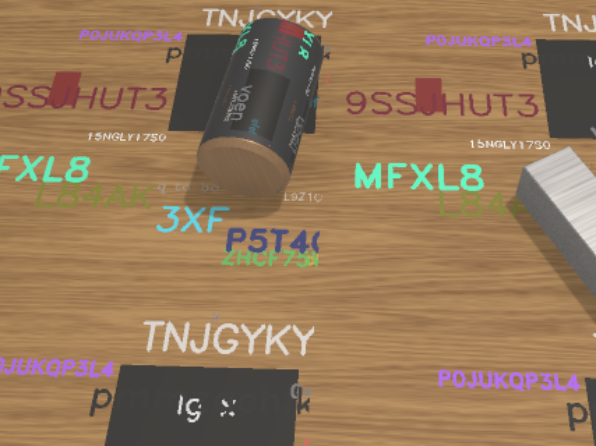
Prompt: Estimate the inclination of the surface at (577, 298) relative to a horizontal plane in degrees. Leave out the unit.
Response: 0

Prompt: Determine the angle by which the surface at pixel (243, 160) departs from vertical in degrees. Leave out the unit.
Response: 0

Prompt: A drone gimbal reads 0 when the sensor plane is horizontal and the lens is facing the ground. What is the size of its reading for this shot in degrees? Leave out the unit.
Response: 32

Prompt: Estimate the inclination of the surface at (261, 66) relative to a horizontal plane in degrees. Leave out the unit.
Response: 1

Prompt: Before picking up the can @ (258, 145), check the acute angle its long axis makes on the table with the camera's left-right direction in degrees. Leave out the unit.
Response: 77

